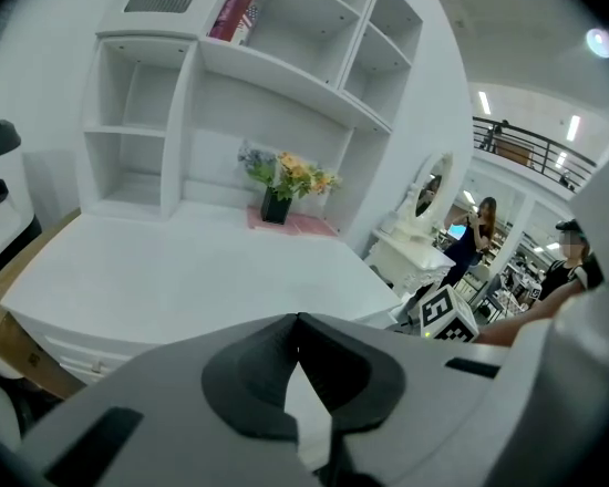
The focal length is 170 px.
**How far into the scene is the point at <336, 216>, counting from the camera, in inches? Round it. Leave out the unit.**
33

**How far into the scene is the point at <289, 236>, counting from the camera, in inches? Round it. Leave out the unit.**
25

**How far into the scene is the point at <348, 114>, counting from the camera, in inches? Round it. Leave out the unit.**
21

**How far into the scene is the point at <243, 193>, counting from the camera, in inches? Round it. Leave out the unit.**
27

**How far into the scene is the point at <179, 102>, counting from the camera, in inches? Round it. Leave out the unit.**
11

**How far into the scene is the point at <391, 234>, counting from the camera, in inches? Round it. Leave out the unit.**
47

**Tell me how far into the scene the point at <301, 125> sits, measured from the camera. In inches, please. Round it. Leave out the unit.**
25

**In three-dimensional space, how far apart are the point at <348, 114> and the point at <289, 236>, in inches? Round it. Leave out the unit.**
21

